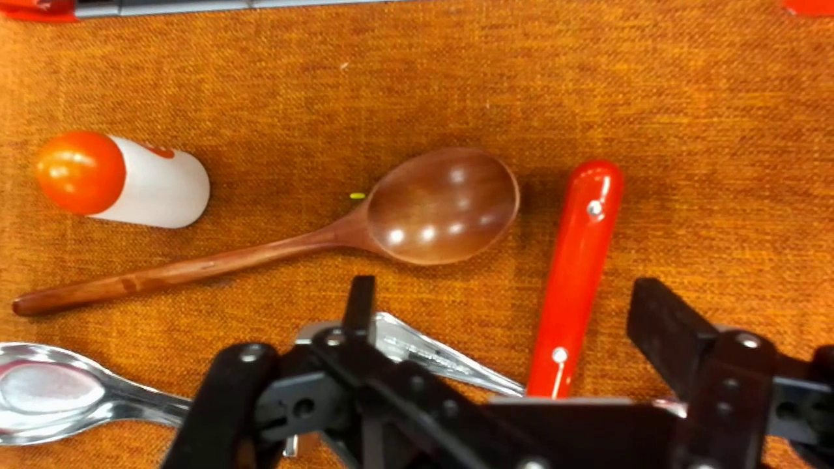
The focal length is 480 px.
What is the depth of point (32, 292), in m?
0.213
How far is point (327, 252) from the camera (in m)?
0.190
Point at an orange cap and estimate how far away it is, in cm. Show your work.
Pixel: (82, 173)
Endpoints: (81, 131), (81, 213)
Size in the image = 213 - 131 = 82 px
Actual size ≈ 2.6 cm
Depth = focal length × actual size / size in the image = 480 × 2.6 / 82 = 15.2 cm
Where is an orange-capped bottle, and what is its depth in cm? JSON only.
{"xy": [117, 180], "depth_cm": 15.6}
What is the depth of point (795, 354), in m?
0.160
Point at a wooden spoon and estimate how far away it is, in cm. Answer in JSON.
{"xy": [435, 212], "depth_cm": 16.6}
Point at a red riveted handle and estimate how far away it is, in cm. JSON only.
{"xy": [595, 184], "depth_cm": 15.1}
